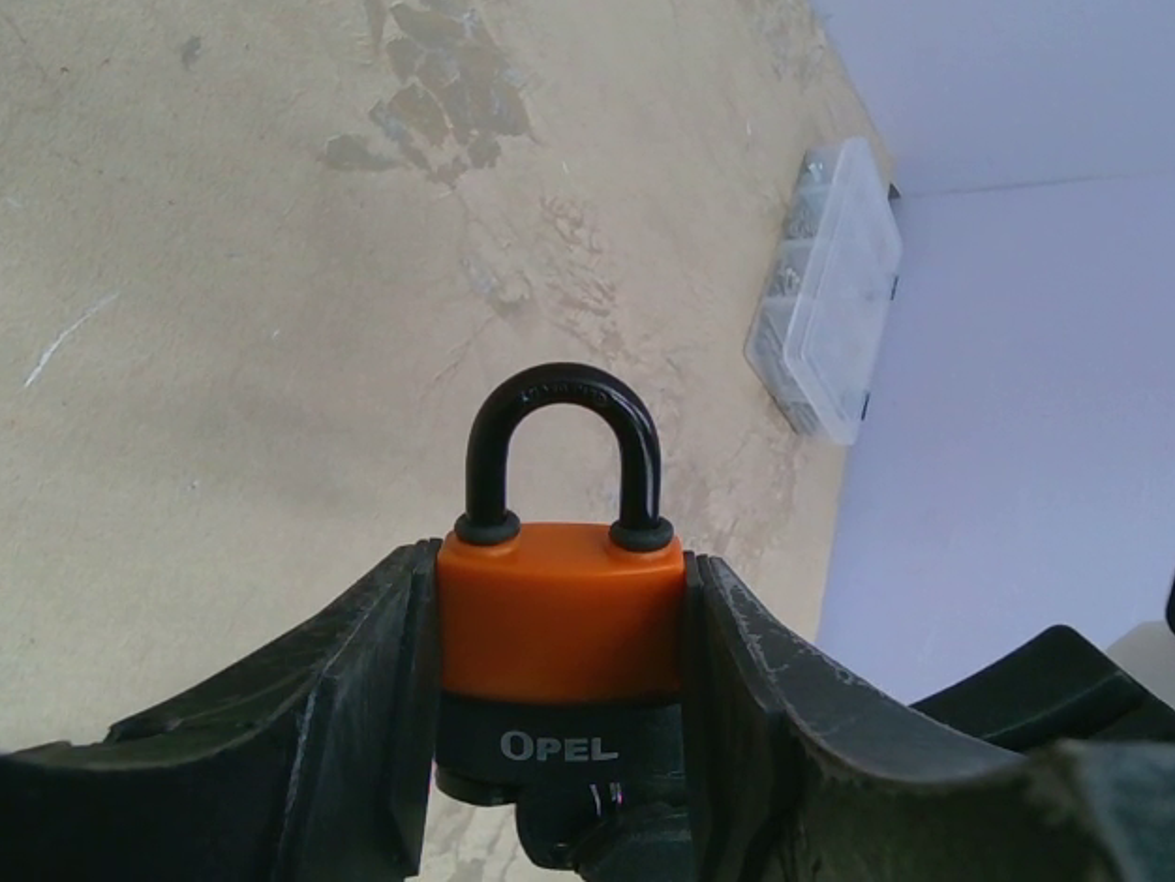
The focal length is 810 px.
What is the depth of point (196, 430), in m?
0.262
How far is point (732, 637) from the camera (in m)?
0.099
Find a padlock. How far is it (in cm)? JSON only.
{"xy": [560, 592], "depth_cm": 12.8}
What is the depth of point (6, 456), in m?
0.219
